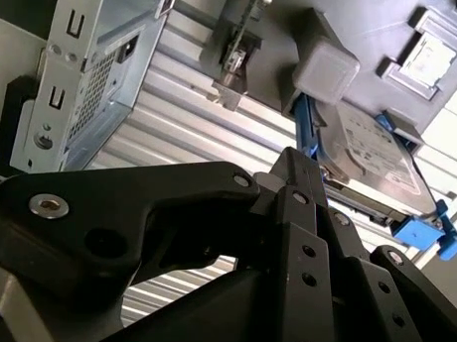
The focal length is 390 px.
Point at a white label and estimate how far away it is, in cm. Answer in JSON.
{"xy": [376, 152], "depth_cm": 29.3}
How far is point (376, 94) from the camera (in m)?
0.357
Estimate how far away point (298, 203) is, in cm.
11.3
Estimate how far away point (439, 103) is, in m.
0.362
